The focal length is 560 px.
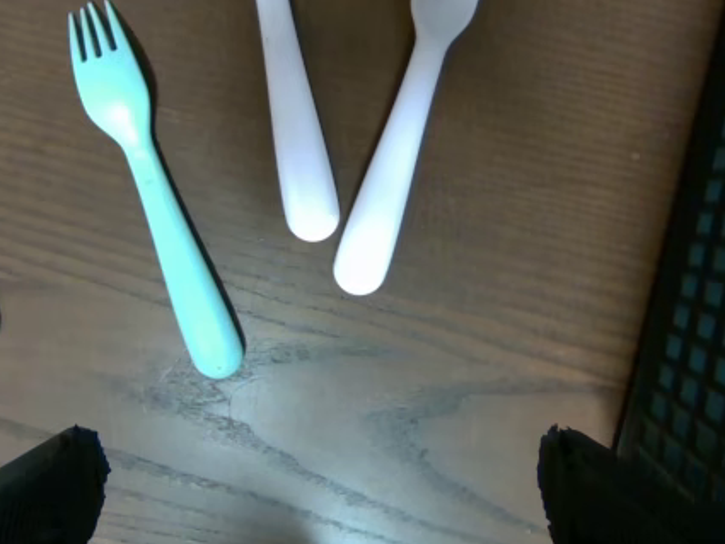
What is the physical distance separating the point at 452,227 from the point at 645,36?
0.109 meters

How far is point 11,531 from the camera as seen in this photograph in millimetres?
69

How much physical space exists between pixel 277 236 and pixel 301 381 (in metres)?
0.064

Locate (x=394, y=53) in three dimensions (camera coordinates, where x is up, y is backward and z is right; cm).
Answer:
(8.8, -22.3, 1.3)

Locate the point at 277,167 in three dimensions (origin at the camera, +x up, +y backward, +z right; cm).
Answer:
(4.3, -22.5, -3.5)

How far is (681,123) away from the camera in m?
0.238

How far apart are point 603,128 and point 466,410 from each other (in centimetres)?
13.2

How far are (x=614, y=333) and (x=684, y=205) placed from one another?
60 mm

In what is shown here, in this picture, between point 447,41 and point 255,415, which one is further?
point 255,415

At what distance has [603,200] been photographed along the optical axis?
0.241 m

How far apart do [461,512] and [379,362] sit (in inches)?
3.21

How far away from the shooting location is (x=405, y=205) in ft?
0.760

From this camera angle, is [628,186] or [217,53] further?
[628,186]

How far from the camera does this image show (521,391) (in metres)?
0.251

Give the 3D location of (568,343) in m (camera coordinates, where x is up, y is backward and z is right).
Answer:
(-0.031, -0.250, 0.089)

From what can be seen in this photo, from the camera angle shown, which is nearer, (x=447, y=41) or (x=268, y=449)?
(x=447, y=41)

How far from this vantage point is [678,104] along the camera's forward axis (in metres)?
0.237

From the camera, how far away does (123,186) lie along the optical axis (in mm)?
221

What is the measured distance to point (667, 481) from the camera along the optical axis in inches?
8.52

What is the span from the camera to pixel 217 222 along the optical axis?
0.746 feet

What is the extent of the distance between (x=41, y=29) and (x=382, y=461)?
23.2cm
